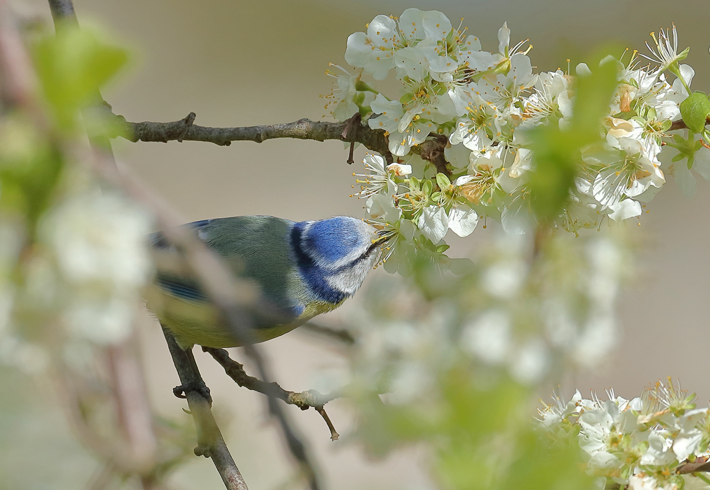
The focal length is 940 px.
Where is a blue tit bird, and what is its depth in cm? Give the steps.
Pixel: (274, 267)
Edge pixels: (146, 301), (384, 240)
Size in pixels = sqrt((384 - 146)^2 + (301 - 240)^2) = 246 px
Physical size ≈ 9.2 cm
Distance from the camera = focal length * physical size / size in pixels = 940 * 9.2 / 246 = 35.2 cm
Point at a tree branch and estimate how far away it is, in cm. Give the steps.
Pixel: (257, 133)
Edge pixels: (125, 129), (384, 138)
Size in pixels = sqrt((384 - 125)^2 + (138 - 129)^2) = 259 px
Physical size ≈ 8.2 cm
Distance from the camera = focal length * physical size / size in pixels = 940 * 8.2 / 259 = 29.8 cm
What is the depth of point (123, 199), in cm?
15.9
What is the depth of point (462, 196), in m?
0.251
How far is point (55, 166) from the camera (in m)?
0.151
